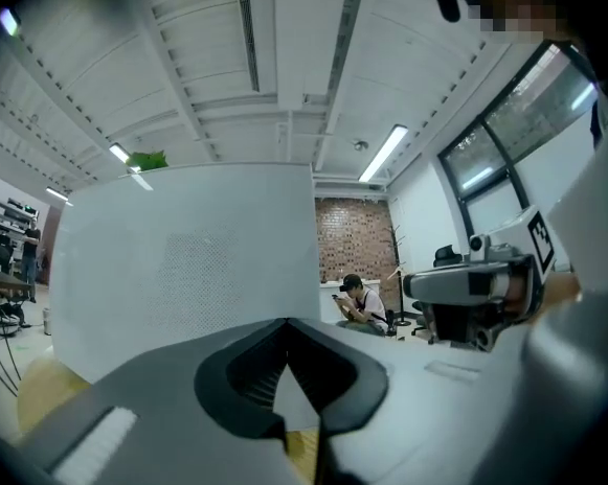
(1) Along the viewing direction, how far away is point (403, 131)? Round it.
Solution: Approx. 5 feet.
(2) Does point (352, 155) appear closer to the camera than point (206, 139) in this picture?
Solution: No.
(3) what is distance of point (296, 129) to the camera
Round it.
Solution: Approx. 7 feet.
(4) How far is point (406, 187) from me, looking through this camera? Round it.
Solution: Approx. 9 feet.
